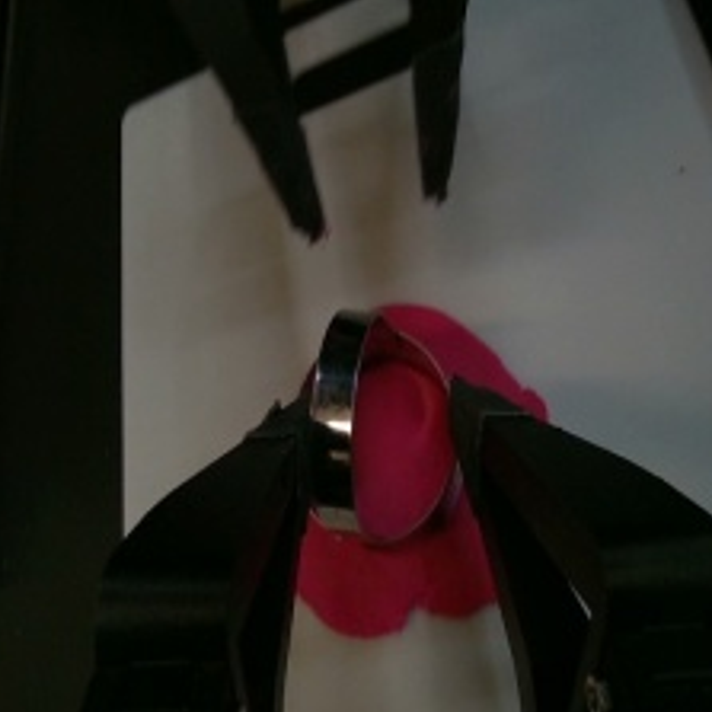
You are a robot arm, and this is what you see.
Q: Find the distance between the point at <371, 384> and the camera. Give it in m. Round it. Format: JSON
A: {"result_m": 0.15}
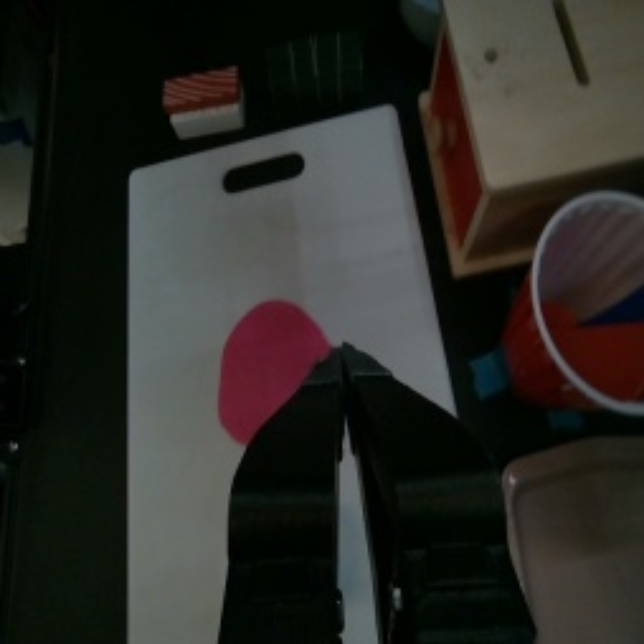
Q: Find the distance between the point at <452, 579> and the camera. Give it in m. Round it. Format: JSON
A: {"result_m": 0.07}
